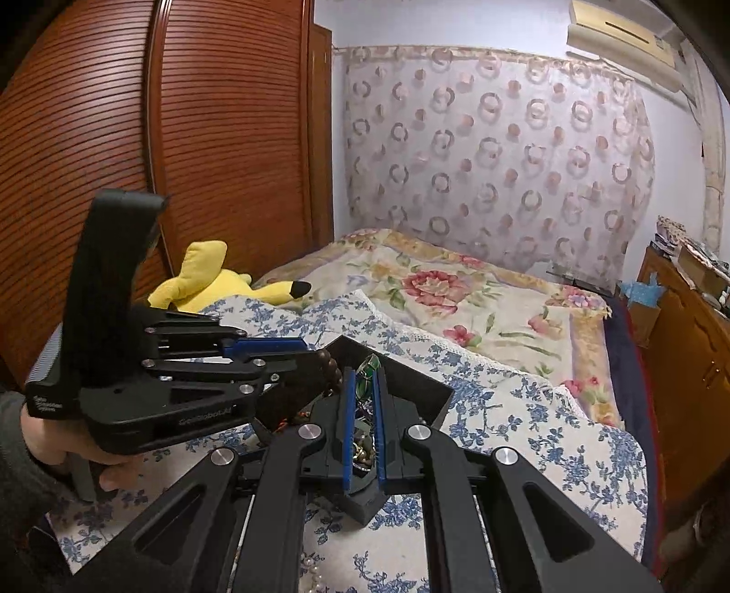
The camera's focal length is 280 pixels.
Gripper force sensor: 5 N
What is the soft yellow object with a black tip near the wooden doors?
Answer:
A plush toy
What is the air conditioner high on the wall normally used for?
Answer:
It is used to cool the air in a room.
Estimate the distance that separates the plush toy at (215, 285) and the box at (411, 388). I need it in cm. Answer in a sentence.
Answer:
They're about 58.4 cm apart.
Judge whether the point at (401, 193) lies more than 80 cm away from the camera.
Answer:
Yes.
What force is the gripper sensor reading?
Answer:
5 N
Pick the nearer of the box at (411, 388) and the wooden wardrobe at (160, 137). Answer in a sentence.
Answer:
The box sits closer.
between the point at (367, 199) and the plush toy at (215, 285) which is further from camera
Tell me briefly.
Answer:
Probably the point at (367, 199).
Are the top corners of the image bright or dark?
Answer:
Dark
